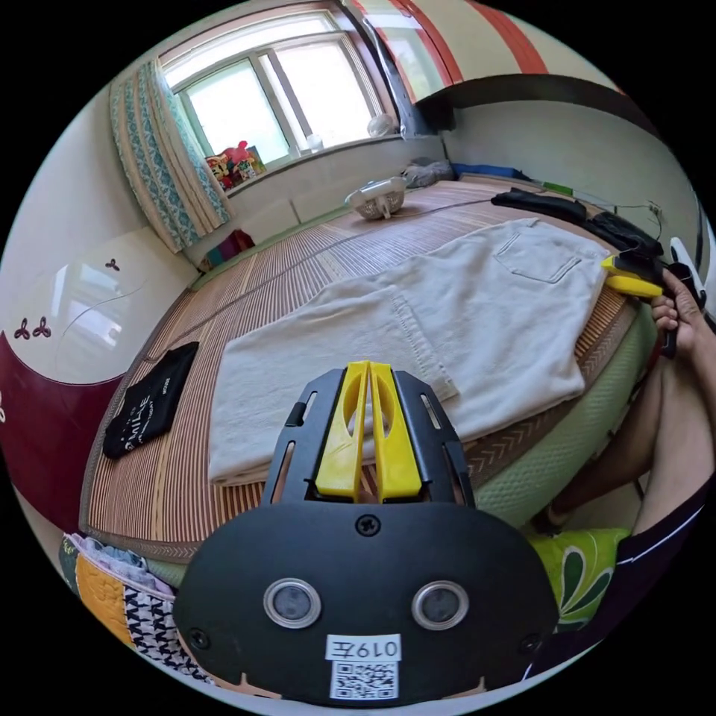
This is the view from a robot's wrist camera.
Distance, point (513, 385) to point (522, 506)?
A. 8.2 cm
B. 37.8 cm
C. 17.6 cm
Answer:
C.
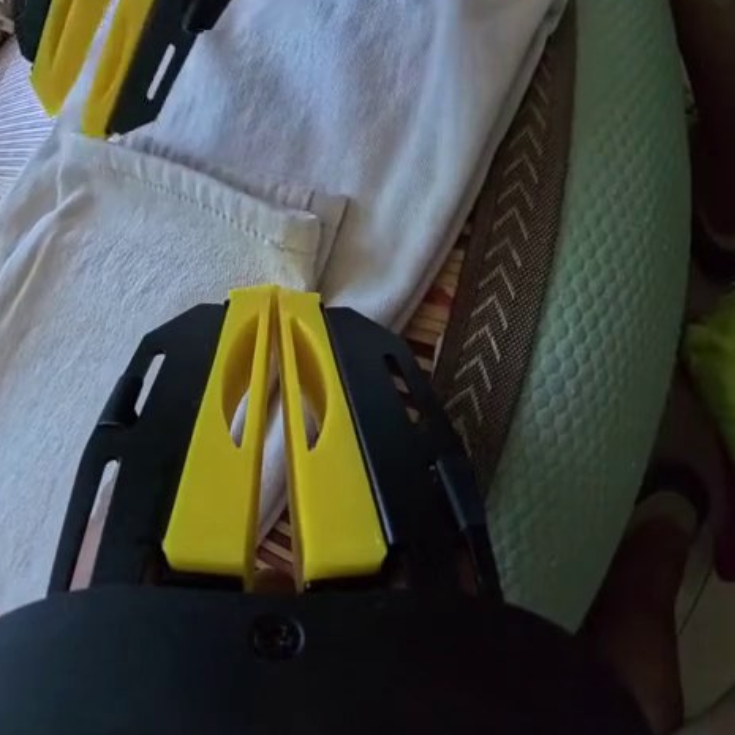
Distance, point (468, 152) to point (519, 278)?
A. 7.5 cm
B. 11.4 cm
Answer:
A.
